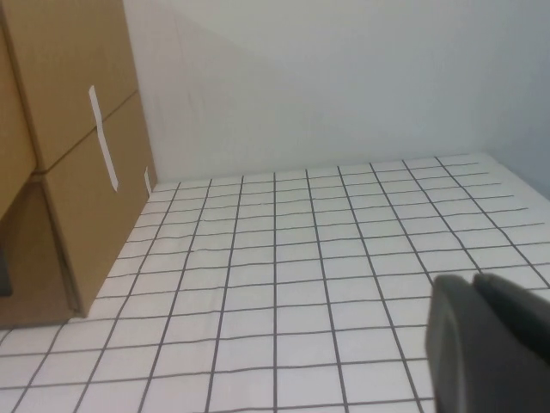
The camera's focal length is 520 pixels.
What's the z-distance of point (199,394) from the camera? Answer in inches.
~14.7 inches.
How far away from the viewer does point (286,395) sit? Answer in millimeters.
~364 millimeters.
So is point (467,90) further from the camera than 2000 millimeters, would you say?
No.
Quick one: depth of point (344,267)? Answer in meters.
~0.510 meters.
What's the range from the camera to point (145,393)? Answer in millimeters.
~380 millimeters.
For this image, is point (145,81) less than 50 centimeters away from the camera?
No.
